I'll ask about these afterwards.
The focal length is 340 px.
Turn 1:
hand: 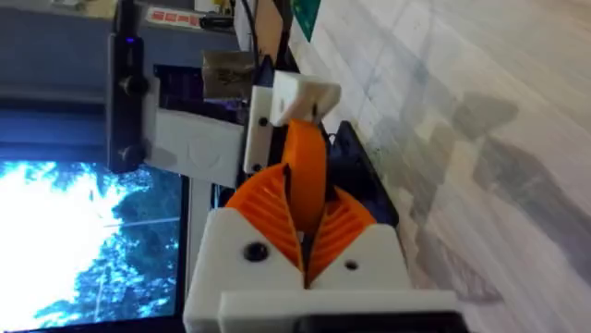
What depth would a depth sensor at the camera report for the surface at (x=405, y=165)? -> 15.2 inches
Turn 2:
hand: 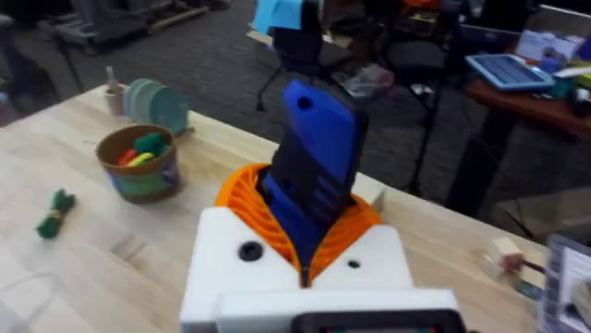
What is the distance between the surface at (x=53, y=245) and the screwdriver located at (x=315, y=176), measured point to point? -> 23.5 inches
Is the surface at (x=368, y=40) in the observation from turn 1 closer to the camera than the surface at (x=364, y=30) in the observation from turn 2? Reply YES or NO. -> YES
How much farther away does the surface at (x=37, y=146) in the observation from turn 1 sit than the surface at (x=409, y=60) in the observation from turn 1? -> 86.2 inches
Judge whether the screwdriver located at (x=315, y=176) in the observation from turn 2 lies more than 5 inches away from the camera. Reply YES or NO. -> YES
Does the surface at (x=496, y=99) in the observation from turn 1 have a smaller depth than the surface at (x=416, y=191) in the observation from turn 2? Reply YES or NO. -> YES
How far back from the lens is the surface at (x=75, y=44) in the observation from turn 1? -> 98.8 inches
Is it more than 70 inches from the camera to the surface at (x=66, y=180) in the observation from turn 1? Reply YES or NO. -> YES
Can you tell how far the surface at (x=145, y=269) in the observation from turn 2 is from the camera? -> 21.0 inches
